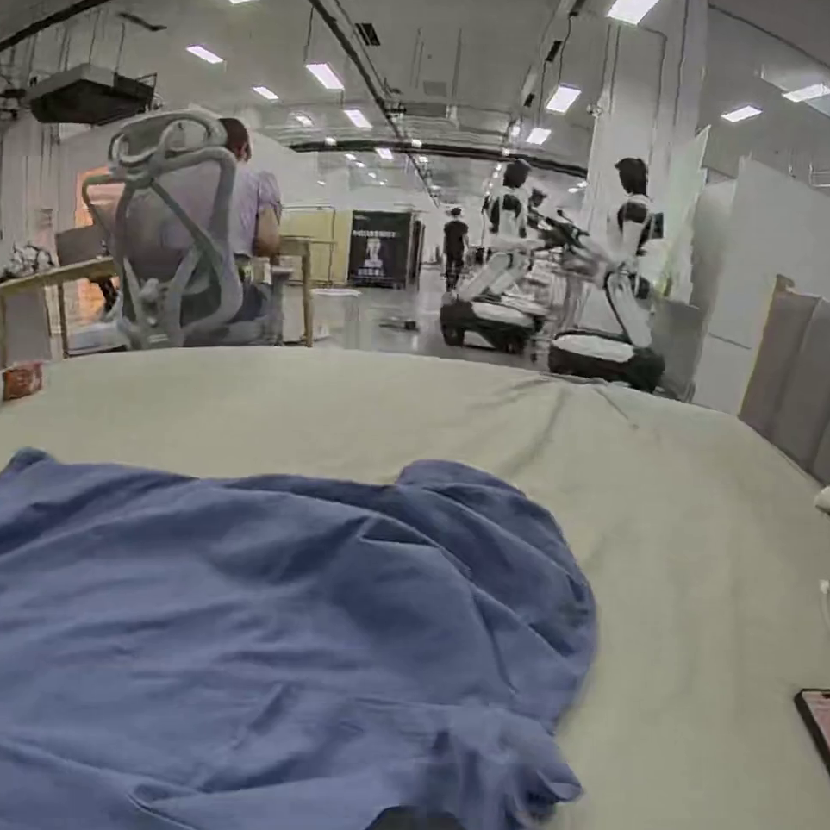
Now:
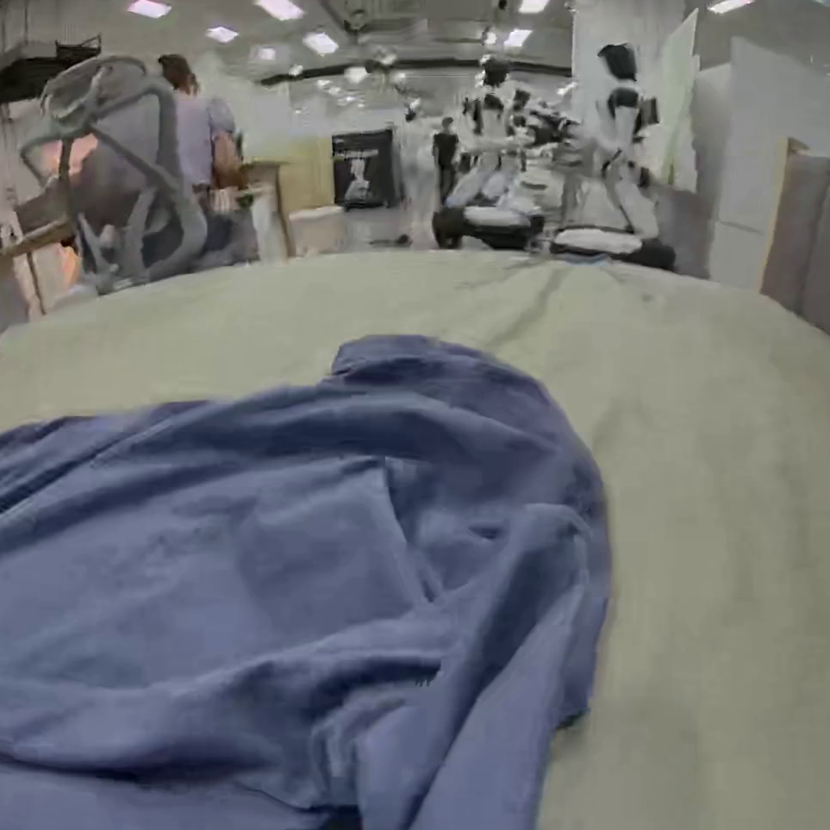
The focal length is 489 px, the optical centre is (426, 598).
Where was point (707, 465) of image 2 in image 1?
[673, 587]
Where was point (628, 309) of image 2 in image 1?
[621, 439]
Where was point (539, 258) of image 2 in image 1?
[544, 372]
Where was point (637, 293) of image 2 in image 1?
[629, 420]
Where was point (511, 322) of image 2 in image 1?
[524, 447]
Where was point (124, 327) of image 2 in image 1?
[176, 393]
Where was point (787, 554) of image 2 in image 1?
[728, 656]
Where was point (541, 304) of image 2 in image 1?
[549, 429]
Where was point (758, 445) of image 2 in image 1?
[715, 569]
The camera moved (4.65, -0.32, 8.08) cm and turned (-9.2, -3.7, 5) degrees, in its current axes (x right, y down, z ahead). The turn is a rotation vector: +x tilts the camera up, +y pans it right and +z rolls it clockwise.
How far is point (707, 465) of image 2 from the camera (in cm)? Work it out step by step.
Match in image 1: (673, 587)
Lens distortion: too large to triangulate
Depth ≈ 25.7 cm
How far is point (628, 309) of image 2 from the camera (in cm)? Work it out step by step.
Match in image 1: (621, 439)
Lens distortion: too large to triangulate
Depth ≈ 46.6 cm
